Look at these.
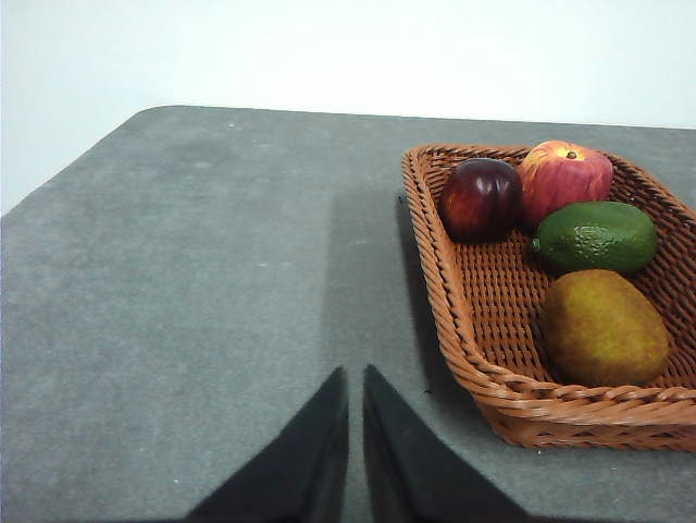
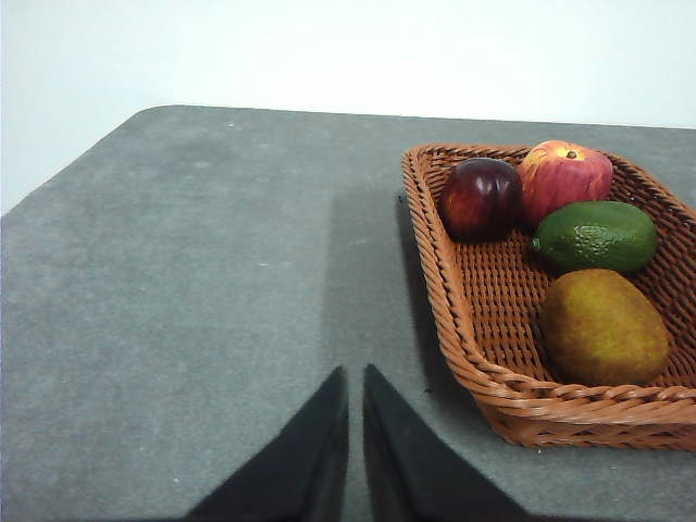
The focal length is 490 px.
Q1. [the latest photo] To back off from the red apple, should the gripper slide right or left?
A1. left

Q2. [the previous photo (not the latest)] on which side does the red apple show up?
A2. right

